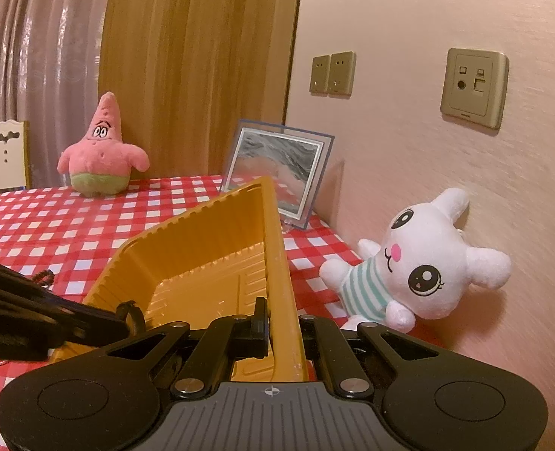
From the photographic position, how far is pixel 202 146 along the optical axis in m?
0.693

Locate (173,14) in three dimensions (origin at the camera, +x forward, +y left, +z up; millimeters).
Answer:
(508, 248, 520)

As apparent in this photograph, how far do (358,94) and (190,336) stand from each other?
1.510 feet

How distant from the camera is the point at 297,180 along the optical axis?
0.486 meters

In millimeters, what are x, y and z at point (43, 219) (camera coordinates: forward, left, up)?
(433, 483, 17)

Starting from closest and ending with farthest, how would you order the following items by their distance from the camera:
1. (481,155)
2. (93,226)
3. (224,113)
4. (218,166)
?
1. (481,155)
2. (93,226)
3. (224,113)
4. (218,166)

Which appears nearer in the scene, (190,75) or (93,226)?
(93,226)

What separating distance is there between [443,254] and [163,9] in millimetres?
747

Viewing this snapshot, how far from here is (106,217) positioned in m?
0.474

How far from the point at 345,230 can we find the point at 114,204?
1.556 feet

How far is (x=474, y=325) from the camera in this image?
235 mm

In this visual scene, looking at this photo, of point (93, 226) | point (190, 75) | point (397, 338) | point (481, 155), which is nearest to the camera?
point (397, 338)

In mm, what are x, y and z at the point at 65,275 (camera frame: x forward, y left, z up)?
(307, 297, -68)

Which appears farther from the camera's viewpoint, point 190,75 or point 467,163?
point 190,75

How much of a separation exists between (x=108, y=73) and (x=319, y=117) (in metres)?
0.520

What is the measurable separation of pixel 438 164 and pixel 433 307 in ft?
0.573

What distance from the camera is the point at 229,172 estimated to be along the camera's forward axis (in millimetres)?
564

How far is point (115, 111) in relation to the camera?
53.6 cm

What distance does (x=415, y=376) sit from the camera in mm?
54

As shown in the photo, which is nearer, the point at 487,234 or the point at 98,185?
the point at 487,234

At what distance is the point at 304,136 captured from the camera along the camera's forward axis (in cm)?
47.9

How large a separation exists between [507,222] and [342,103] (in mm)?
362

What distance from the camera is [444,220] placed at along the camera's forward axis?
228 mm
